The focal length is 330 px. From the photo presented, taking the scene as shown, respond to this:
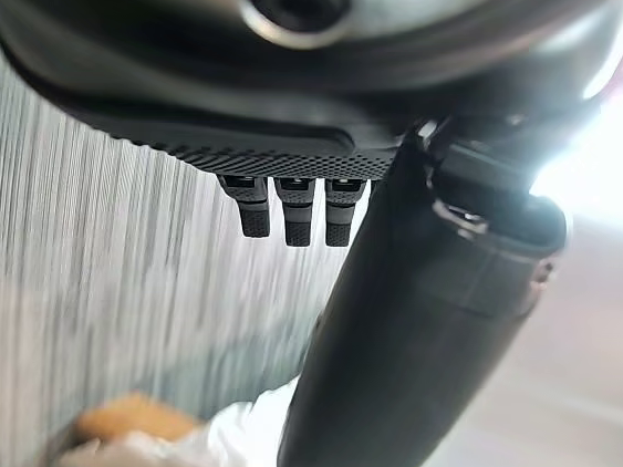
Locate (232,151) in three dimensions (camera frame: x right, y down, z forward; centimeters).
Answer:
(-1.9, -2.0, 8.2)

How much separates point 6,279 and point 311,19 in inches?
26.15

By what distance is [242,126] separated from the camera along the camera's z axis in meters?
0.066

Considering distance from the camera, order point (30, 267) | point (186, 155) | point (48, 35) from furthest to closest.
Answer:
point (30, 267) → point (186, 155) → point (48, 35)

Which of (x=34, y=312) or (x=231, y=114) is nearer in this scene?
(x=231, y=114)

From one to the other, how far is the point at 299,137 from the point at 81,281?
27.06 inches

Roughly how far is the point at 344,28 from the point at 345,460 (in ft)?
0.290

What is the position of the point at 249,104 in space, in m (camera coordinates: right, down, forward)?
(-0.011, -0.023, 0.061)

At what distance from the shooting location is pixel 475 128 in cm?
6.0

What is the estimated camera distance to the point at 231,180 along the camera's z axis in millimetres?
135

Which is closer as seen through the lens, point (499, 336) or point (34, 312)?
point (499, 336)

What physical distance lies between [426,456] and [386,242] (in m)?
0.054

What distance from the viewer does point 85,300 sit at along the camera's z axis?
2.086ft

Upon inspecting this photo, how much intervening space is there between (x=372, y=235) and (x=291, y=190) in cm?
9.4

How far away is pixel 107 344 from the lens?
0.704 m

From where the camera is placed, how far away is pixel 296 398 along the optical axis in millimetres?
87

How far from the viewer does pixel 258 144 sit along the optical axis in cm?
7.5

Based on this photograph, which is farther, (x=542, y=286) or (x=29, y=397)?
(x=29, y=397)

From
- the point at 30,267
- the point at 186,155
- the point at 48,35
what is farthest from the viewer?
the point at 30,267

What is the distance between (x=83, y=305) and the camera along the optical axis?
2.090ft

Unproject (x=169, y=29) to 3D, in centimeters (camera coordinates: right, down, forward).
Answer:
(-2.0, -2.9, 5.1)

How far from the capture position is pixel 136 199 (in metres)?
0.653

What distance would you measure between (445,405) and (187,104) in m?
0.078
